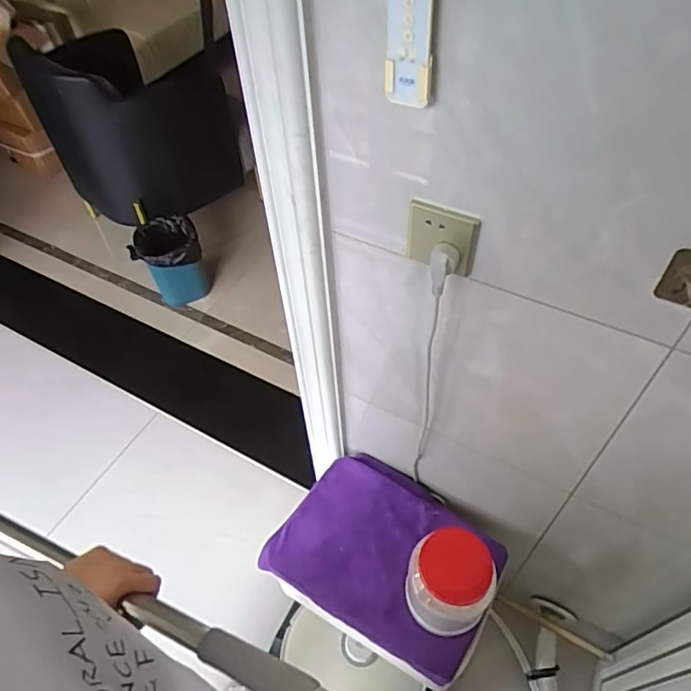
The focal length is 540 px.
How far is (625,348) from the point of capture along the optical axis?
64.7 centimetres

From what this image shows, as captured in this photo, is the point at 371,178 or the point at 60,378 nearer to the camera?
the point at 371,178

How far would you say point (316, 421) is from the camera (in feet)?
4.11

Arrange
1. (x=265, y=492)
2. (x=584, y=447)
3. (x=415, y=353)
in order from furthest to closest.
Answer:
(x=265, y=492) > (x=415, y=353) > (x=584, y=447)

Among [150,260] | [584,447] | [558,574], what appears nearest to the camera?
[584,447]

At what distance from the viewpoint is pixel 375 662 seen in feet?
4.02

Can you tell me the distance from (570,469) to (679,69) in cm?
63.1

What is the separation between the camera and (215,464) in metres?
1.78

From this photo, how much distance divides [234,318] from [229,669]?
1754mm

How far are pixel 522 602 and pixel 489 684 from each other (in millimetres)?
231

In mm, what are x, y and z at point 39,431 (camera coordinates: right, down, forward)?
(-1184, 332, 2109)

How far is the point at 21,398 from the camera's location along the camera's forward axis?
2.15 m

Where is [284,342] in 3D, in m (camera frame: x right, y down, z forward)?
(-0.236, -0.010, 2.095)

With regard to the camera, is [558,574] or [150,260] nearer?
[558,574]

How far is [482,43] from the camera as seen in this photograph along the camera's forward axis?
475mm

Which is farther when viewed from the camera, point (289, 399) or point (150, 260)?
point (150, 260)

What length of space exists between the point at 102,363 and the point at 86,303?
42.0 cm

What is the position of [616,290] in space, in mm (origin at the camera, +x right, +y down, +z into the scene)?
(296, -60, 597)

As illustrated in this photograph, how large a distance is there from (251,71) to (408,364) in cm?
52.6

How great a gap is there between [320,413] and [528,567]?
62.3 centimetres

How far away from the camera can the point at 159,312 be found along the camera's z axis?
223.1 cm

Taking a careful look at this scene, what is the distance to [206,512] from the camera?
1.67m

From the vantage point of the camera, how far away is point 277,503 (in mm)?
1638
